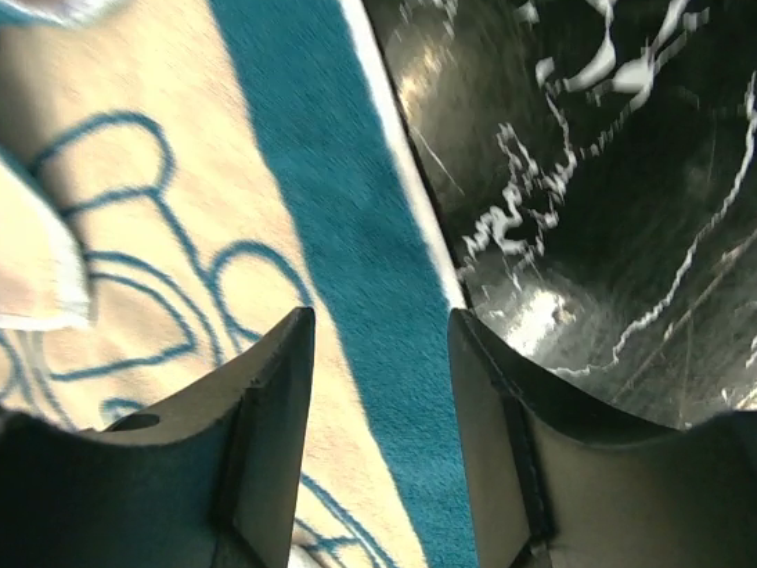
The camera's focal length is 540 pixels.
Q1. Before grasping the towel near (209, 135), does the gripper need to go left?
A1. yes

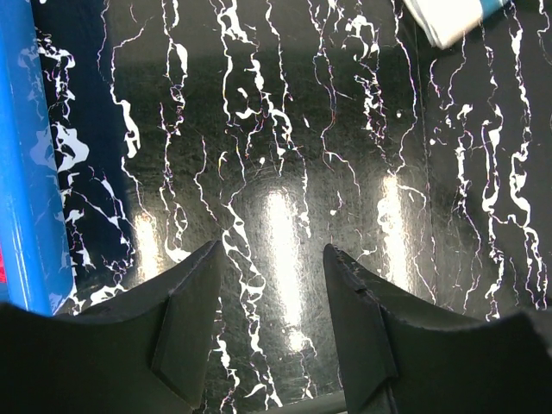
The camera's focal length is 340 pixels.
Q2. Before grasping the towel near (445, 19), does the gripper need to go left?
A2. no

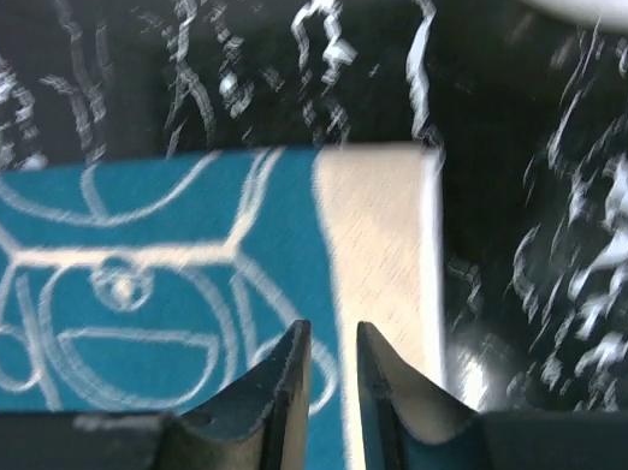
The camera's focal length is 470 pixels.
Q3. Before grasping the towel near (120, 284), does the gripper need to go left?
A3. yes

